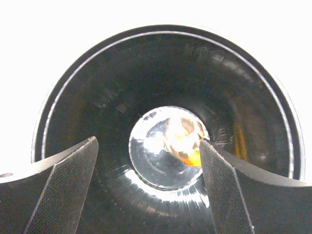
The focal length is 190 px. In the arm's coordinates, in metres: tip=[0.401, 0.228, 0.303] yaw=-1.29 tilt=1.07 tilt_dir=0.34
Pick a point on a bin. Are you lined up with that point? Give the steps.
Bin: pixel (161, 43)
Spot straight below the gripper: (167, 149)
Offset right in the image: about 0.007 m, ignoring height (the point only appears left of the landing spot because of the viewpoint)
Offset up in the image: about 0.104 m
Image right, in the arm's axes = (cos(yaw), sin(yaw)) = (cos(-1.29), sin(-1.29)) = (0.277, -0.961)
Image up, in the arm's axes = (-sin(yaw), cos(yaw)) = (0.961, 0.277)
Move = offset right * image right + offset up * image up = 0.007 * (0.277, -0.961) + 0.104 * (0.961, 0.277) = (0.102, 0.022) m
Goal = tip + move = (0.401, 0.228) + (0.102, 0.022) = (0.503, 0.250) m
Distance to move = sqrt(0.102^2 + 0.022^2) = 0.104 m
Lined up (within 0.02 m)? 0.104 >= 0.02, so no
